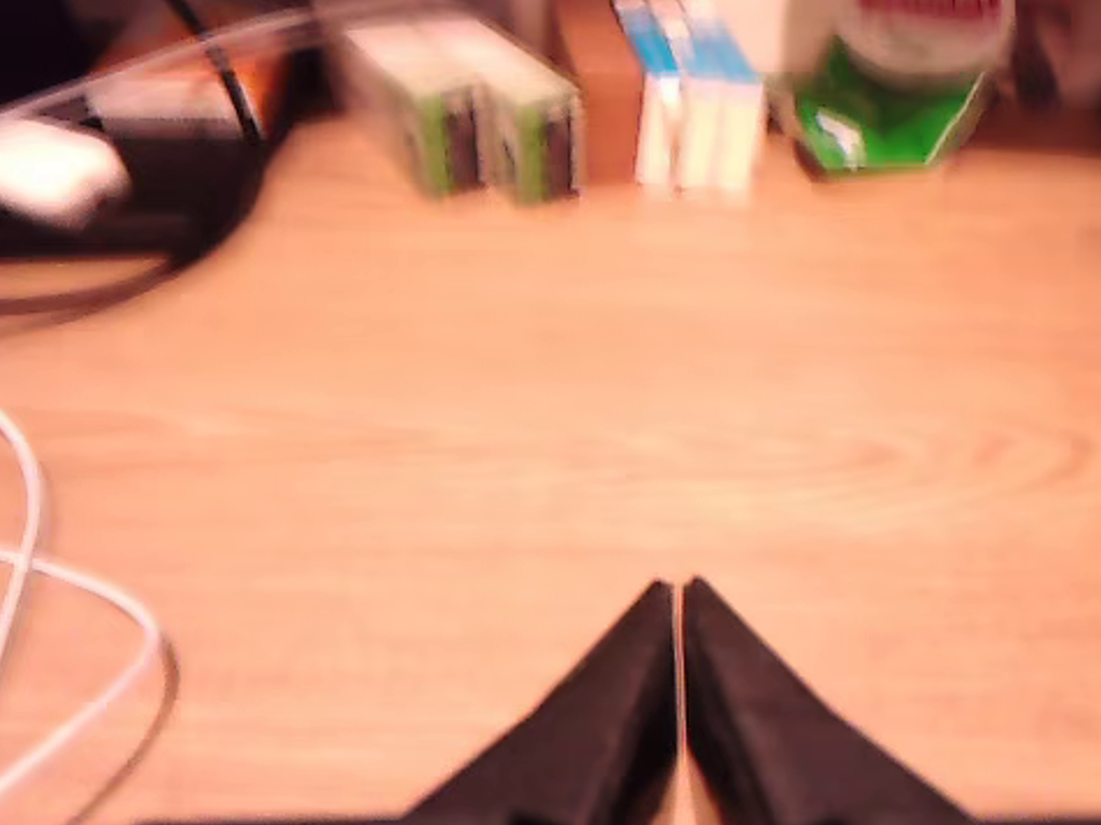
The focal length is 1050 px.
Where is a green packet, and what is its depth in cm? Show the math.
Pixel: (854, 123)
Endpoints: (785, 94), (963, 137)
Span in pixels = √((963 − 785)² + (137 − 94)²) = 183 px
True span ≈ 9.4 cm
Depth = focal length × true span / span in pixels = 1050 × 9.4 / 183 = 53.9 cm
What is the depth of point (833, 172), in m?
0.52
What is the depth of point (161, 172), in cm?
45.7
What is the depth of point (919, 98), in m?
0.54
